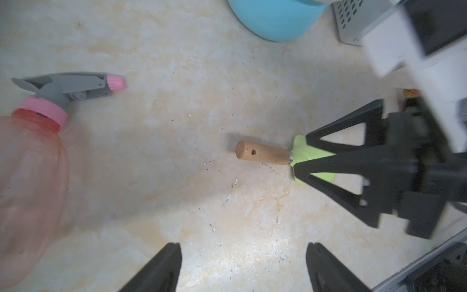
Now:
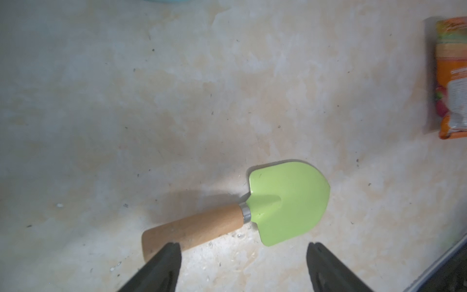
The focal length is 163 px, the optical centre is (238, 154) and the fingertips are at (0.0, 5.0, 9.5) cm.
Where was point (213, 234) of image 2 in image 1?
[271, 158]
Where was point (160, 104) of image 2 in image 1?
[251, 83]
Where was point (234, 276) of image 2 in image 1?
[273, 202]
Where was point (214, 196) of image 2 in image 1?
[270, 142]
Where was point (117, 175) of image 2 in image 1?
[221, 111]
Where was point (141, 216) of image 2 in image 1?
[228, 138]
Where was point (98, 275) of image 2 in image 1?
[196, 164]
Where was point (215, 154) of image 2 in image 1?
[275, 119]
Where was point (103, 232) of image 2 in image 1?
[206, 139]
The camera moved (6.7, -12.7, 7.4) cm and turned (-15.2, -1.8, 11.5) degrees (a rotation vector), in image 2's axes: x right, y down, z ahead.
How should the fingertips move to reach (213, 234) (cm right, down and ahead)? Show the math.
Same point in image 1: (271, 158)
Lens distortion: small
With the camera's turn undone = (271, 158) rotated by (15.2, 1.8, -11.5) degrees = (273, 107)
Parallax in y = 107 - 234 = -127 px
Pixels from centre = 107 - 154 = -47 px
Depth = (focal length * move down - pixels from centre * move ahead) / parallax = (163 * (-12.7) - (-47) * 7.4) / (-127) = (-2070.1 - (-347.8)) / (-127) = -1722.3 / (-127) = 13.6 cm
Right of the camera: about -2.1 cm
Down from the camera: about 6.2 cm
Offset = (right, down, depth) - fingertips = (-2.1, 6.2, 13.6) - (0.0, 5.0, 9.5) = (-2.1, 1.2, 4.1) cm
Between the fingers? no
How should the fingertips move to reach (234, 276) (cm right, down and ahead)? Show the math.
Same point in image 1: (273, 202)
Lens distortion: small
With the camera's turn undone = (273, 202) rotated by (15.2, 1.8, -11.5) degrees = (281, 150)
Parallax in y = 150 - 276 = -126 px
Pixels from centre = 150 - 154 = -4 px
Depth = (focal length * move down - pixels from centre * move ahead) / parallax = (163 * (-12.7) - (-4) * 7.4) / (-126) = (-2070.1 - (-29.6)) / (-126) = -2040.5 / (-126) = 16.2 cm
Right of the camera: about -0.5 cm
Down from the camera: about 11.4 cm
Offset = (right, down, depth) - fingertips = (-0.5, 11.4, 16.2) - (0.0, 5.0, 9.5) = (-0.5, 6.4, 6.7) cm
Between the fingers? no
